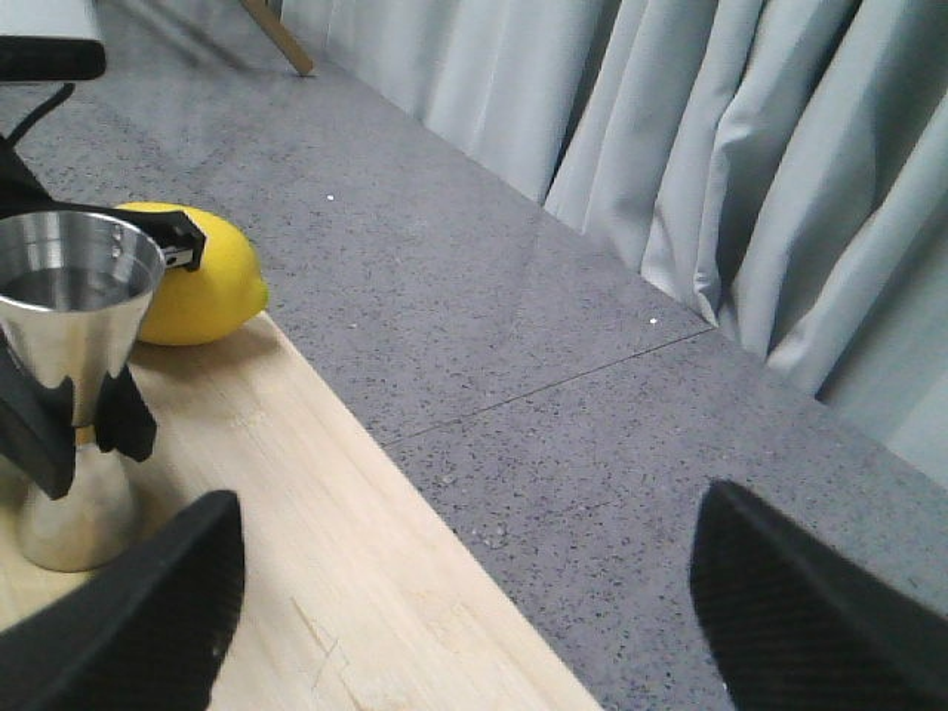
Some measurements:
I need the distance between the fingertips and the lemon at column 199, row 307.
Close to 24.5 cm.
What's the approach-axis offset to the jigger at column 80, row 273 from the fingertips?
Approx. 10.3 cm.
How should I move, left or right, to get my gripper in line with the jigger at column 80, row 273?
I'd say left.
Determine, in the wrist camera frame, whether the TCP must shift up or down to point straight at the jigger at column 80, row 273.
Needs to go up.
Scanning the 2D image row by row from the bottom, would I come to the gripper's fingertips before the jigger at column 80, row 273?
Yes.
